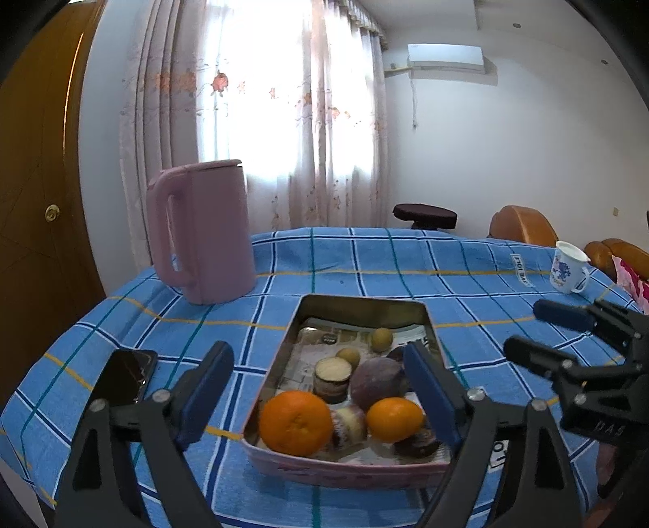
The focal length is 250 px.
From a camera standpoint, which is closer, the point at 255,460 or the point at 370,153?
the point at 255,460

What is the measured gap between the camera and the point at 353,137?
5.936ft

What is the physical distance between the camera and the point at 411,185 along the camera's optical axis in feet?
7.794

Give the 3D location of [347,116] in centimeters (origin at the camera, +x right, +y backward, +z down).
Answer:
(23.9, -163.5, -125.5)

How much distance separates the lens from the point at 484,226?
2.093 meters

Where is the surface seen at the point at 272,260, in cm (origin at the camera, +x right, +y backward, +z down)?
(-8.6, -47.2, -3.4)

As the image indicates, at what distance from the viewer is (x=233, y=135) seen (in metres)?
0.914

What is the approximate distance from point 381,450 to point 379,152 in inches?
97.19

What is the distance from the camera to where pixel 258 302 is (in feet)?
1.183

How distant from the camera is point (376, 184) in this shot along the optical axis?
7.295 feet

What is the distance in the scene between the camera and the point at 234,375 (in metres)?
0.230

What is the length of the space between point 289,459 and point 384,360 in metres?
0.112

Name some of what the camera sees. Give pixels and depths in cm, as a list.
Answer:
- kettle [202, 231]: 31.9 cm
- tin [426, 320]: 25.6 cm

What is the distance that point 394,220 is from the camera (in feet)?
8.128

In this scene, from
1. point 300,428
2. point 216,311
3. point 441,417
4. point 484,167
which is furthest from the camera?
point 484,167

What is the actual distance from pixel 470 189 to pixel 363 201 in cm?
116.4

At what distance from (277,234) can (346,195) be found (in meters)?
1.465

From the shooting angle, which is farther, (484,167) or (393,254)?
(484,167)
